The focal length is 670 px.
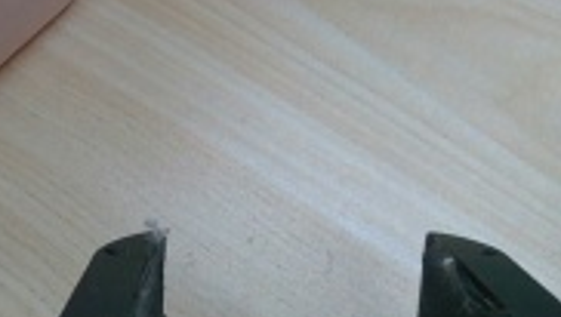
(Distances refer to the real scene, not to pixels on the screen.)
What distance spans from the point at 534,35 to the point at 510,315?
12.0 centimetres

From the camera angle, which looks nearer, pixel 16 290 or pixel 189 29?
pixel 16 290

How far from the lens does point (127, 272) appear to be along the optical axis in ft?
0.273

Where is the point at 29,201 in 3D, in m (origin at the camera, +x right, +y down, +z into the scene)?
(-0.053, 0.009, 0.139)

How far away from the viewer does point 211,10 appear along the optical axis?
17.2cm

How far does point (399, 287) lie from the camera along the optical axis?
0.137 metres

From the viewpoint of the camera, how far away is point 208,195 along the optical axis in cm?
14.4

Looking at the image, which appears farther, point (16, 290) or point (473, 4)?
point (473, 4)

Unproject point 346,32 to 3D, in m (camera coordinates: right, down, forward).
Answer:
(0.016, -0.031, 0.173)

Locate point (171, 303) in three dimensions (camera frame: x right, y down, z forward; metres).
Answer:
(-0.022, 0.029, 0.130)

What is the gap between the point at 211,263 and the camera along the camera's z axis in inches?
5.34

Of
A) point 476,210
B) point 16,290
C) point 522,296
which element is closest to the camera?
point 522,296

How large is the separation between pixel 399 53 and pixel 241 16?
40mm

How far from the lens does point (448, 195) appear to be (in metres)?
0.150

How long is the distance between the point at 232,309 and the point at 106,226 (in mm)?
32

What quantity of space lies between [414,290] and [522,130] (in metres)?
0.050

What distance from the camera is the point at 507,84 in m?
0.169

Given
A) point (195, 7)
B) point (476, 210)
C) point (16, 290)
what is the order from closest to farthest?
point (16, 290) < point (476, 210) < point (195, 7)

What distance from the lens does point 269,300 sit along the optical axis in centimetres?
13.3

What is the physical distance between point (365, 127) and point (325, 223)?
27 millimetres

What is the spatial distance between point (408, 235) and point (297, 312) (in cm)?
3.0

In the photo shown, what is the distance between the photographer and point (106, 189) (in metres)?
0.142
